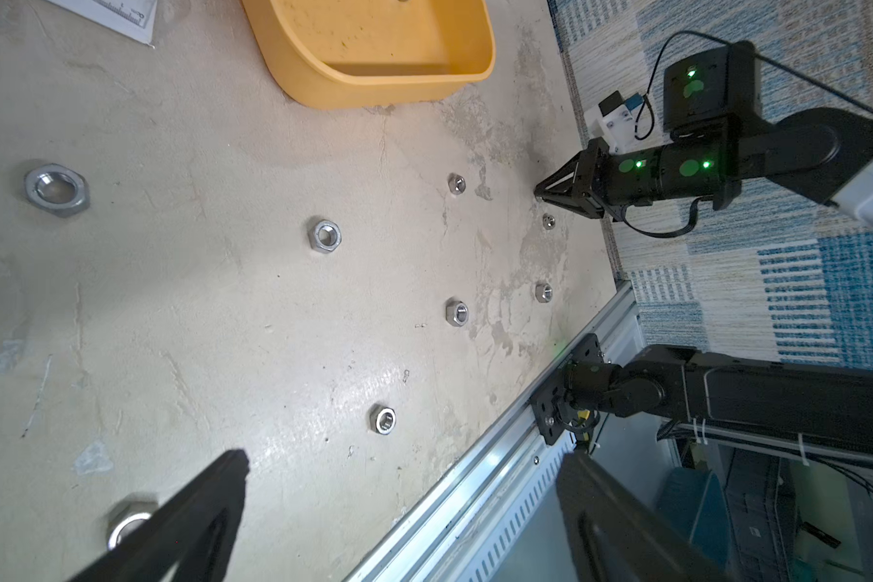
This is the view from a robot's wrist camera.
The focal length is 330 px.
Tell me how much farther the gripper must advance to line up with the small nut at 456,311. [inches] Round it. 10 inches
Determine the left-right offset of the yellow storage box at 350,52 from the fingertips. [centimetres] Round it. left: 5 centimetres
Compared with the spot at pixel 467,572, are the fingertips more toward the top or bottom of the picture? top
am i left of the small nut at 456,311 yes
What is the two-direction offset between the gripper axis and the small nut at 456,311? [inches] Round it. right: 2 inches, then down: 4 inches
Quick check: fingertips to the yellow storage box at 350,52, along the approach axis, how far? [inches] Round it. 12 inches
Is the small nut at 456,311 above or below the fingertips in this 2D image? above
